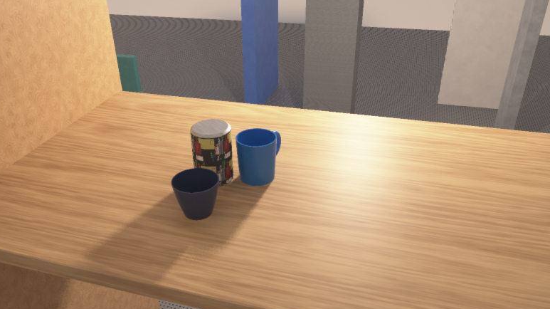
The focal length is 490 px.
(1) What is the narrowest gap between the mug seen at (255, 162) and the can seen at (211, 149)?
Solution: About 8 mm
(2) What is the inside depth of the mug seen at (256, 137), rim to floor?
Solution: About 82 mm
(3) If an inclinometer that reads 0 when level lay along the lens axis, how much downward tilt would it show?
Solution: About 29°
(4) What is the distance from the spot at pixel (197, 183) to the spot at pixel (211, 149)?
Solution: About 66 mm
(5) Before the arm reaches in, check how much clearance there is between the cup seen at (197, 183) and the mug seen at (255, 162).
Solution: About 75 mm
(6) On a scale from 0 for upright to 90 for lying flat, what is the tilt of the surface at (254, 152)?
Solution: About 2°
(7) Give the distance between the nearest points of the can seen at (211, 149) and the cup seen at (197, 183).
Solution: About 35 mm
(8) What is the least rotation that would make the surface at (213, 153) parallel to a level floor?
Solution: About 90°
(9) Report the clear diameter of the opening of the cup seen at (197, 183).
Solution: About 77 mm
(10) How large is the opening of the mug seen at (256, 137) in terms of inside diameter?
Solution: About 72 mm
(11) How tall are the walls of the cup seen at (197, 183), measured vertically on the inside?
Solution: About 62 mm
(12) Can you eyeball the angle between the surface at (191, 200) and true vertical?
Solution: About 11°
